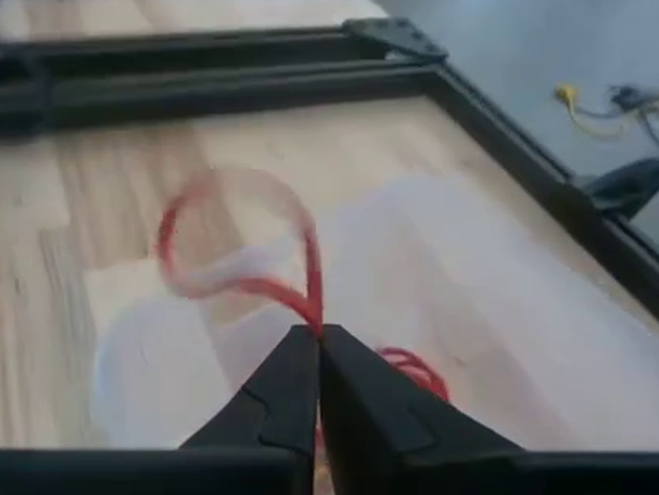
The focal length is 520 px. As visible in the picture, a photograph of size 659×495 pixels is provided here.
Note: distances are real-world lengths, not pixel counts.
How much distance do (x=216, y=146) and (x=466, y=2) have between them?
3.133 metres

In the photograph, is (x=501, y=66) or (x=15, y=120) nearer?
(x=15, y=120)

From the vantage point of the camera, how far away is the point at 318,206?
0.289 m

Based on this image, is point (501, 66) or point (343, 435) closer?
point (343, 435)

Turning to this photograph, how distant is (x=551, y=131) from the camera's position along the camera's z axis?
223.1cm

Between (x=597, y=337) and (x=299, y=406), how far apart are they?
24.5 cm

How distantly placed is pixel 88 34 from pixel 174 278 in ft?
0.763

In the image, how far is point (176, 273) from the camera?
0.233 m

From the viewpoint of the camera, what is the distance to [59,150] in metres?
0.269

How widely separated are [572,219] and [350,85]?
16.5 centimetres

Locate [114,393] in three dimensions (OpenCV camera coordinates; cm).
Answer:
(-8.2, 5.6, 18.8)

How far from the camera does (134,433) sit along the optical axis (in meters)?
0.180

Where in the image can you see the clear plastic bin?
(455, 310)

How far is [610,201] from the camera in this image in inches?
12.58

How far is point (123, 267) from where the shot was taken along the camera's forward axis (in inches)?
8.99

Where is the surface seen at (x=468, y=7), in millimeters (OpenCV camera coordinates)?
(752, -1321, 2977)

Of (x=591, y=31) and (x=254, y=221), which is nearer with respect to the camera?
(x=254, y=221)

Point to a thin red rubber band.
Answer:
[232, 253]

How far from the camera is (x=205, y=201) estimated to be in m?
0.270
